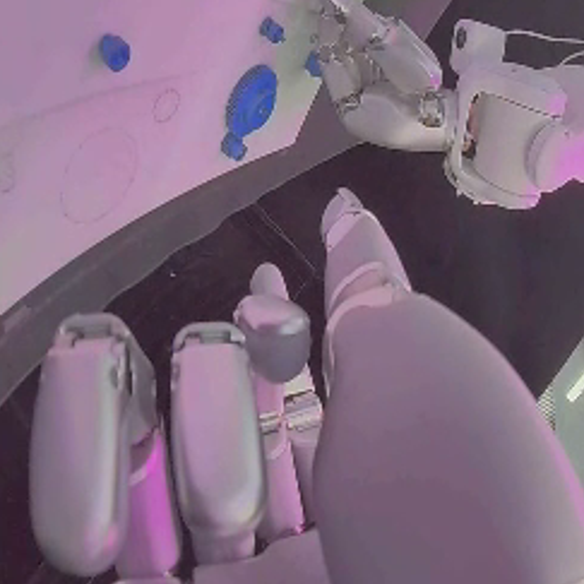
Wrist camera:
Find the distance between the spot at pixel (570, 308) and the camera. Maybe 89.5 cm.
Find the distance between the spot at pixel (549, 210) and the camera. Maybe 86.8 cm.
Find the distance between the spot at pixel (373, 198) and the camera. Maybe 103.1 cm.
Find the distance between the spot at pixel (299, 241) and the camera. Maybe 96.4 cm.
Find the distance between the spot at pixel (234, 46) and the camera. Maybe 23.9 cm.
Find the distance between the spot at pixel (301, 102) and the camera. Maybe 39.8 cm.
